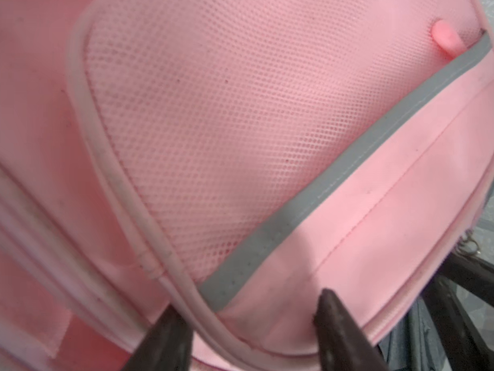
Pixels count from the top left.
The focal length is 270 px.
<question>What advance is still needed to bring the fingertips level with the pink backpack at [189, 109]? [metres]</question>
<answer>0.017 metres ahead.</answer>
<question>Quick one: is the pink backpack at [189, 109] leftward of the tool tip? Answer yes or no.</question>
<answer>yes</answer>
